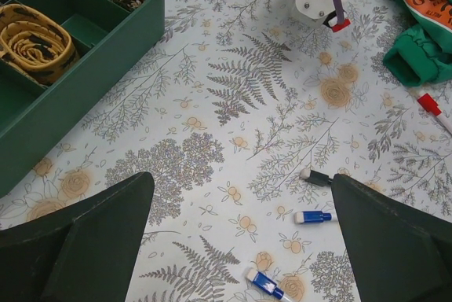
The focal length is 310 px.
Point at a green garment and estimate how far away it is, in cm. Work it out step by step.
Pixel: (417, 61)
Edges: (394, 44), (451, 78)
Size in pixels = √((451 − 394)² + (78 − 44)²) = 66 px
Actual size ≈ 9.8 cm
Distance from the camera = focal length × actual size ÷ size in pixels = 310 × 9.8 ÷ 66 = 46.0 cm
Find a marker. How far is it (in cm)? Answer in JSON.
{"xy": [255, 277], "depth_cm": 30.2}
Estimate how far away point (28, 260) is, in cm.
6.6
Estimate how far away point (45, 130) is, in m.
0.294
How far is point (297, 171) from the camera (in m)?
0.364
